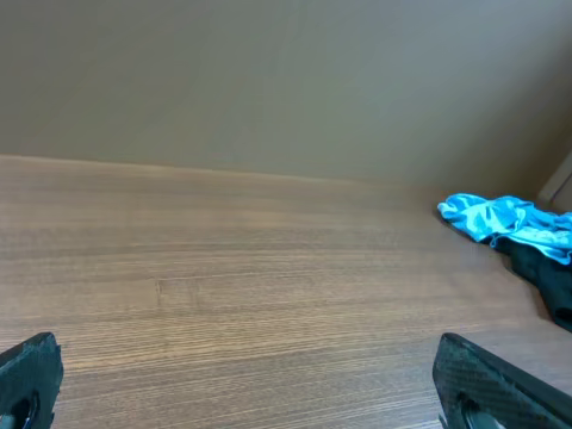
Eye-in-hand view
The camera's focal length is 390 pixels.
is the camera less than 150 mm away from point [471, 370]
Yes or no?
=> Yes
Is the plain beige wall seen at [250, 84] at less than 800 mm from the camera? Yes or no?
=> Yes
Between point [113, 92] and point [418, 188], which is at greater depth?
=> Point [418, 188]
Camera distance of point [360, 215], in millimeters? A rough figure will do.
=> Roughly 634 mm
